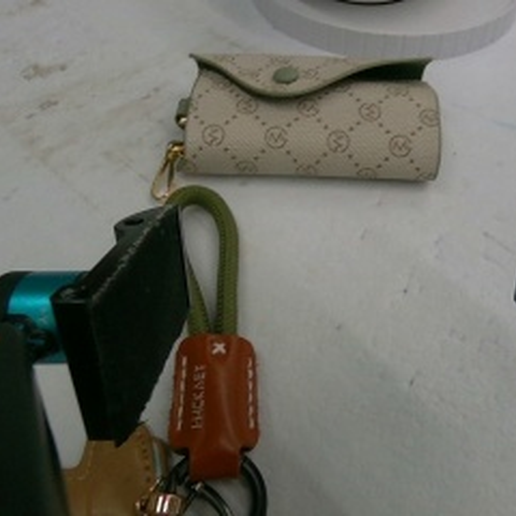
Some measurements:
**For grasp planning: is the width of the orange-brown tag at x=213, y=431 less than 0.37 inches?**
No

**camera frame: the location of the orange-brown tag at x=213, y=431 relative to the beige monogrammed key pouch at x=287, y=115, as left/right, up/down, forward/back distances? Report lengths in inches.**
Left: 0.6 inches, down: 4.0 inches and back: 2.3 inches

